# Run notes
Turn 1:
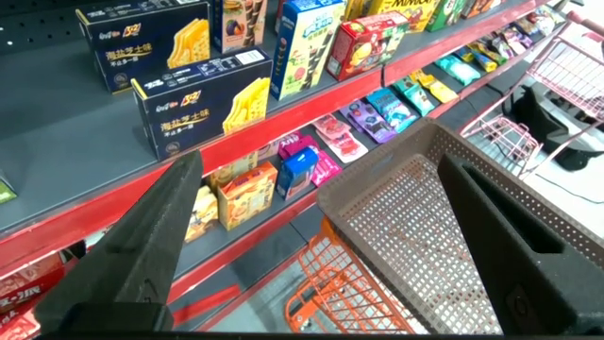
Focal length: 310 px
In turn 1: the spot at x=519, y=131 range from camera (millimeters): 1914
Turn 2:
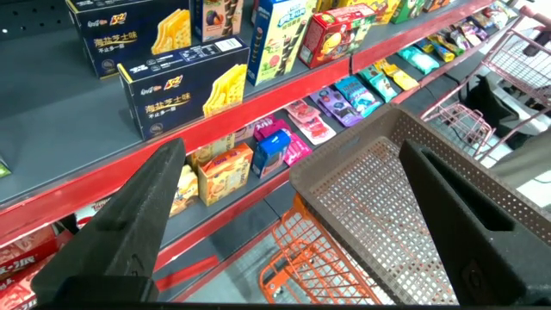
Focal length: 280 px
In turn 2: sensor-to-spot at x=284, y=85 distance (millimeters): 526
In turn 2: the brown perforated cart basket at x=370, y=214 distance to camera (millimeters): 563
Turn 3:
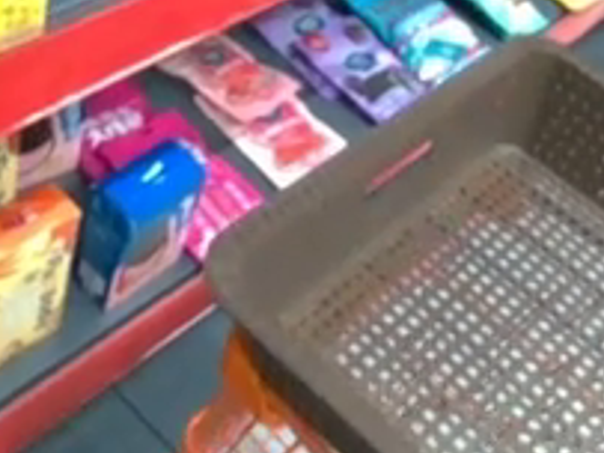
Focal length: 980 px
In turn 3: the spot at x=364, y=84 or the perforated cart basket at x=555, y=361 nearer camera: perforated cart basket at x=555, y=361
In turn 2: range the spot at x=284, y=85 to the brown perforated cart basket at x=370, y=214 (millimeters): 308
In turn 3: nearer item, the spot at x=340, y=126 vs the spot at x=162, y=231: spot at x=162, y=231
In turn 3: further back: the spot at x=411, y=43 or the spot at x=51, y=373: spot at x=411, y=43
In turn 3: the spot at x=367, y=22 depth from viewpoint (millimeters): 1243
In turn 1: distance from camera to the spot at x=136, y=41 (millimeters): 431
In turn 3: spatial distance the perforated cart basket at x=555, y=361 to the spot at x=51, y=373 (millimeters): 436
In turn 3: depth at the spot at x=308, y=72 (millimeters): 1181
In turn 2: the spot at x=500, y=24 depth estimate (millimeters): 1907
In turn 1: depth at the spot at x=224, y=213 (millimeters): 755
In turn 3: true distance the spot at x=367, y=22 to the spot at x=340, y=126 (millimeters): 179
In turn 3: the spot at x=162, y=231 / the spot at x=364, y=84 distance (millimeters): 399
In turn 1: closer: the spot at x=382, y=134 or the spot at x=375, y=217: spot at x=375, y=217
